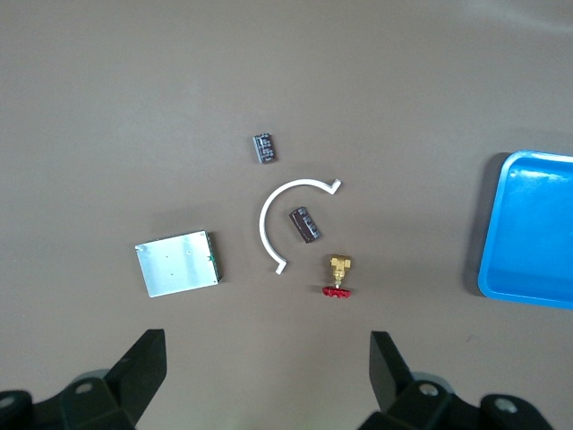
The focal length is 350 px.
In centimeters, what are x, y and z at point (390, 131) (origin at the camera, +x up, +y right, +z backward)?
(15.4, 17.9, -61.1)

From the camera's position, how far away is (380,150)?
61.6 cm

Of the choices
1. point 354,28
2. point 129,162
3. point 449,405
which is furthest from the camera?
point 129,162

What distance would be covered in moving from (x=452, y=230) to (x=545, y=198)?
17.2 cm

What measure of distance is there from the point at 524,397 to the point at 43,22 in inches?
44.31

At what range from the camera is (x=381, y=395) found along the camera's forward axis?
0.128 metres

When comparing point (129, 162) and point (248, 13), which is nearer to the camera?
point (248, 13)

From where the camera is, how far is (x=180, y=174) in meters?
0.631

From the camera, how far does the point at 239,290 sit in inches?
25.90

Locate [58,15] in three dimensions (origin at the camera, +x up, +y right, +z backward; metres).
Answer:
(0.353, -0.400, -0.598)

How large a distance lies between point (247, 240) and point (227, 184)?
0.110 m

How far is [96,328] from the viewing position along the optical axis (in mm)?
675

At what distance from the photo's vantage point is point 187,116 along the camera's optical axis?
0.616 metres

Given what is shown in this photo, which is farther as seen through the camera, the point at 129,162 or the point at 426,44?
the point at 129,162

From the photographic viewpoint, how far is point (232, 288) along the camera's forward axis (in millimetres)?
658

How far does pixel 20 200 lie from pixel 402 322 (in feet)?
2.480

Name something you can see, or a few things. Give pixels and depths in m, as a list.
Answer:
- white curved strip (263, 222): 0.628 m
- red handle (337, 292): 0.619 m
- blue tray (501, 233): 0.627 m
- grey metal plate (179, 263): 0.615 m

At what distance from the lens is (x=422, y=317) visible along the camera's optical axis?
2.153 feet
